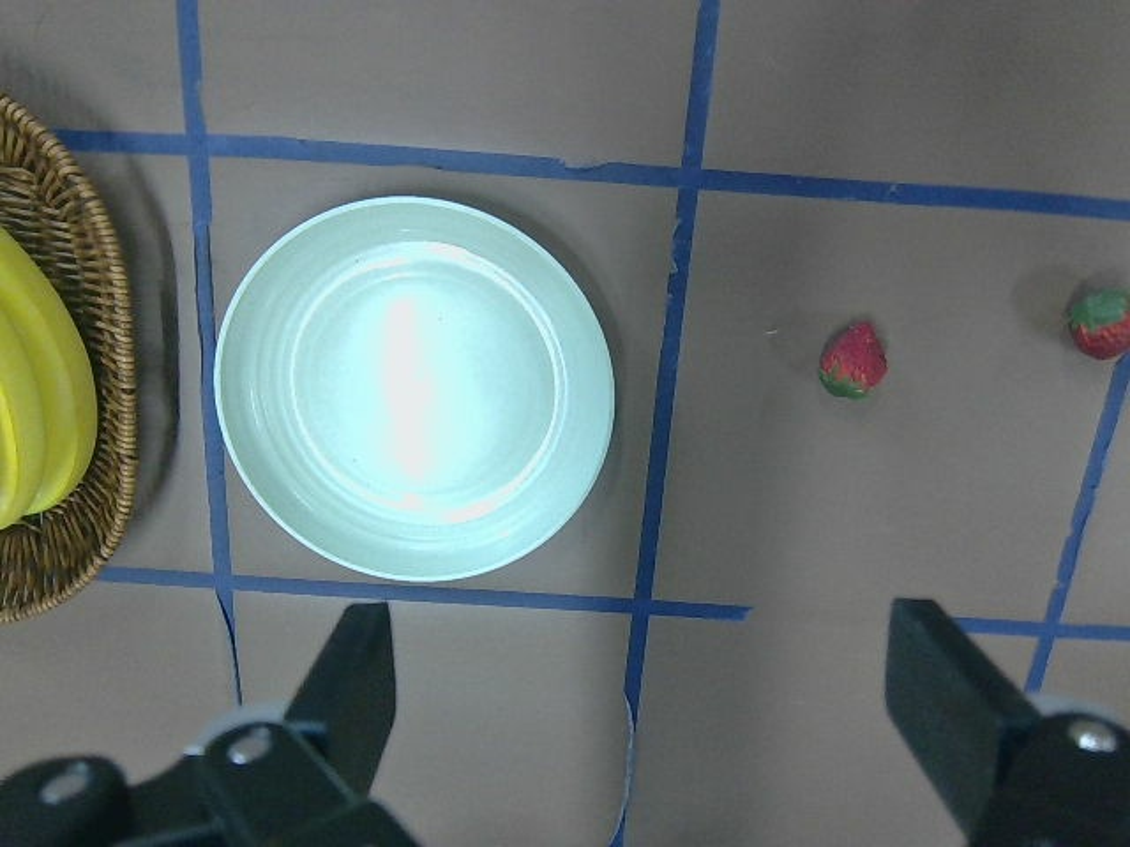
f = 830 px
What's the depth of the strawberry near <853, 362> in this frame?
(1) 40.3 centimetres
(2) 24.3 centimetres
1
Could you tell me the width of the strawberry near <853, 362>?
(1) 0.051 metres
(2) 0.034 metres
2
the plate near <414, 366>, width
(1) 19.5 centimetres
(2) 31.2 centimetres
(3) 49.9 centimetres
1
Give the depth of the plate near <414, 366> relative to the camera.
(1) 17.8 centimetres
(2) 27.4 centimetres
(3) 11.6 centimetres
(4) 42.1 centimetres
4
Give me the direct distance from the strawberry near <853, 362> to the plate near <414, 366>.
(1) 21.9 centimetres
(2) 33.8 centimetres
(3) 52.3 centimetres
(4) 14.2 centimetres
1
